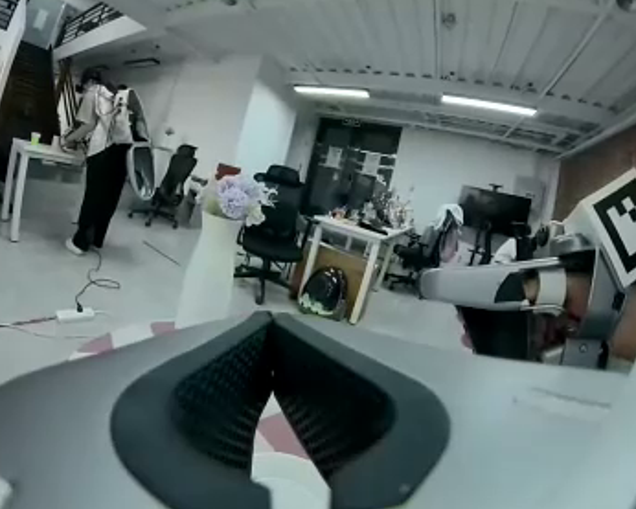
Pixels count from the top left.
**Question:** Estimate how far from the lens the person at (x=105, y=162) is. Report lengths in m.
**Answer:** 1.609 m

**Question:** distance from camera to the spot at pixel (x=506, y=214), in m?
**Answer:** 4.574 m

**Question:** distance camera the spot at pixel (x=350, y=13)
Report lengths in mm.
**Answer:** 2226 mm

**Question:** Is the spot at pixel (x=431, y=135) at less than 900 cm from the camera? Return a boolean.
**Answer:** true

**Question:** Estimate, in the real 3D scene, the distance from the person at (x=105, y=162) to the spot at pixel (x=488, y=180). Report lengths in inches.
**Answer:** 217.0 in

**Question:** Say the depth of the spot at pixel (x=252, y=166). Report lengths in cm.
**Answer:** 403.7 cm

